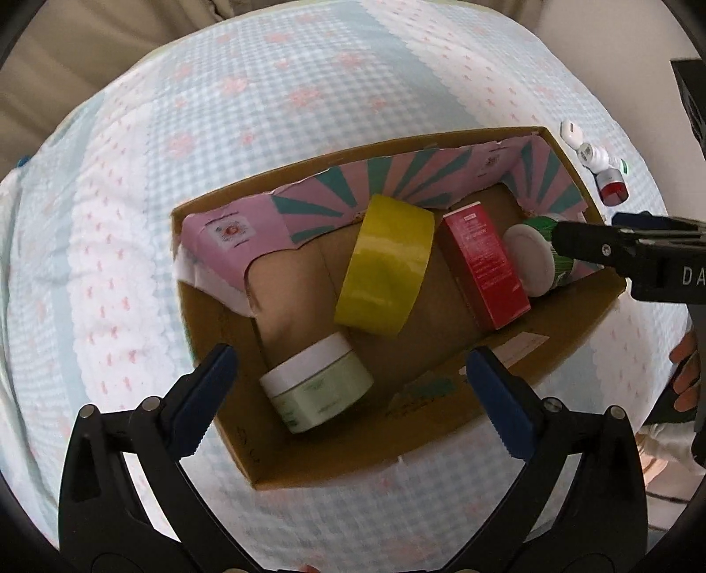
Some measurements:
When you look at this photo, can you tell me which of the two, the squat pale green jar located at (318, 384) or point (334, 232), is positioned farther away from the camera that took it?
point (334, 232)
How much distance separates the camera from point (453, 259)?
22 cm
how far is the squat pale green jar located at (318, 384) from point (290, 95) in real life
33 cm
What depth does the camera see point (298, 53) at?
32 cm
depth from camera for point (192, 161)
26 cm
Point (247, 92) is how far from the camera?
29 cm
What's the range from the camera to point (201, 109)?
28 cm
